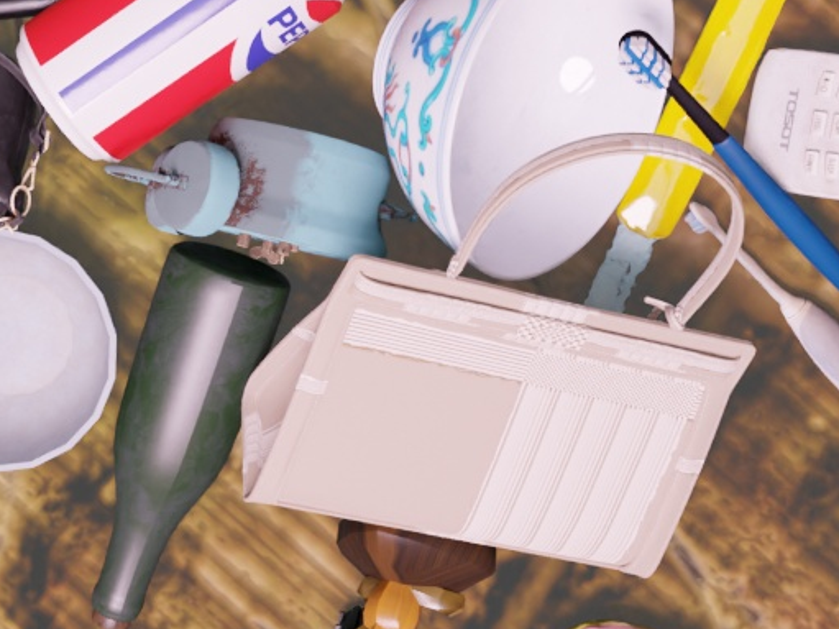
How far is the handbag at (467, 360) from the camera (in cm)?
57.0
